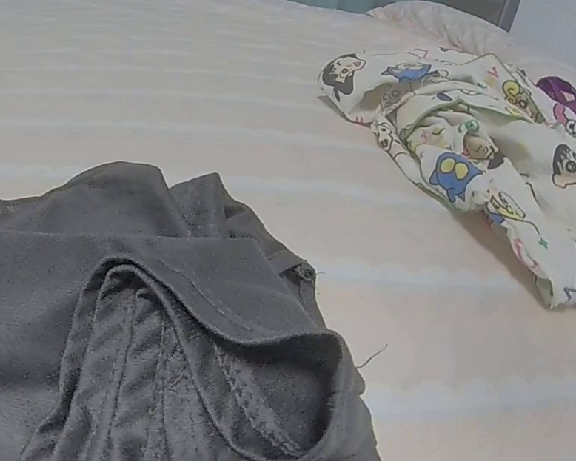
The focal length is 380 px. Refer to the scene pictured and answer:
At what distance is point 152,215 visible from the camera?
0.546 feet

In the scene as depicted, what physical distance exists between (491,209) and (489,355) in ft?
0.338

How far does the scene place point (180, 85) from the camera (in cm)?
38.5

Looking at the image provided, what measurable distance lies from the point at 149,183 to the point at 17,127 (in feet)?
0.597

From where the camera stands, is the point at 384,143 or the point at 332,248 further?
the point at 384,143

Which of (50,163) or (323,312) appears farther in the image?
(50,163)

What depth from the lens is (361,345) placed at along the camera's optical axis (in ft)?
0.610

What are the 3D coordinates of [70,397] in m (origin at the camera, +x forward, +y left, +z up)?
(0.095, 0.063, -0.050)

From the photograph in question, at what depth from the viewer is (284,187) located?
0.892ft

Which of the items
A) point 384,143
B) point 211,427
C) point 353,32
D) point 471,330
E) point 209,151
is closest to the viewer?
point 211,427

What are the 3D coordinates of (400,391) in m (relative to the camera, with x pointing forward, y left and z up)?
(0.173, -0.055, -0.070)

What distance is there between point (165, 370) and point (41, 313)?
0.047 m

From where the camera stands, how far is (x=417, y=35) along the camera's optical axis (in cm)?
97.8

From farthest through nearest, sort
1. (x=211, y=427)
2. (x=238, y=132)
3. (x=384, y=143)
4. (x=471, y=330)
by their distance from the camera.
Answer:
(x=384, y=143)
(x=238, y=132)
(x=471, y=330)
(x=211, y=427)

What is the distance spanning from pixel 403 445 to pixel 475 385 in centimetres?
6.1

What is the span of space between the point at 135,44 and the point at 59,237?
1.524ft

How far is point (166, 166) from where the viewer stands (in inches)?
10.19

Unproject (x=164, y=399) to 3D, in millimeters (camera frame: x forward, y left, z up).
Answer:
(103, 35, -50)

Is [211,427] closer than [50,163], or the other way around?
[211,427]

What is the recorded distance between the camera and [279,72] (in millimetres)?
481

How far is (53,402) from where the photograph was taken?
9.3 cm

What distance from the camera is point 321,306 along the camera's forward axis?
19.7 cm

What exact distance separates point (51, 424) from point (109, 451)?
0.79 inches
